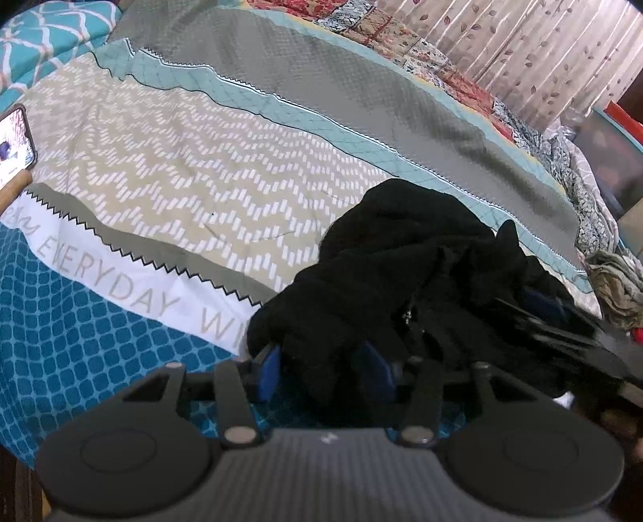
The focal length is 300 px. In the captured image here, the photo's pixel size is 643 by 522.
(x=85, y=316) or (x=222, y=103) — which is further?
(x=222, y=103)

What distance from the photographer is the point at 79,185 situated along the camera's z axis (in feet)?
0.617

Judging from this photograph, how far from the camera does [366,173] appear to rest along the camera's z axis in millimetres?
399

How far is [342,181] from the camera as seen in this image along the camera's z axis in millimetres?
357

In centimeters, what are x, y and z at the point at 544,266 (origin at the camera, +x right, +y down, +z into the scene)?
(45.3, -2.0, 51.0)

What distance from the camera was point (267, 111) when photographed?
391 millimetres

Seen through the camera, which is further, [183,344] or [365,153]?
[365,153]

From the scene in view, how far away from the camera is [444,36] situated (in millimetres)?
916

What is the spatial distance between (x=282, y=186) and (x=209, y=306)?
159 mm

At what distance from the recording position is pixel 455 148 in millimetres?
600

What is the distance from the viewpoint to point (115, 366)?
14.1 centimetres

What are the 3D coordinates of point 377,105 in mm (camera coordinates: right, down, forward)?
(101, -353, 544)

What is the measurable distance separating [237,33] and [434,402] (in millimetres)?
665

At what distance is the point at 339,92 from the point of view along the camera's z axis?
0.515m

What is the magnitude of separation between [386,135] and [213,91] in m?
0.320

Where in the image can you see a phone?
(14, 141)

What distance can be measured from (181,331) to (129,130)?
0.263 metres

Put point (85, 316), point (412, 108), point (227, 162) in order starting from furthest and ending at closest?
point (412, 108)
point (227, 162)
point (85, 316)
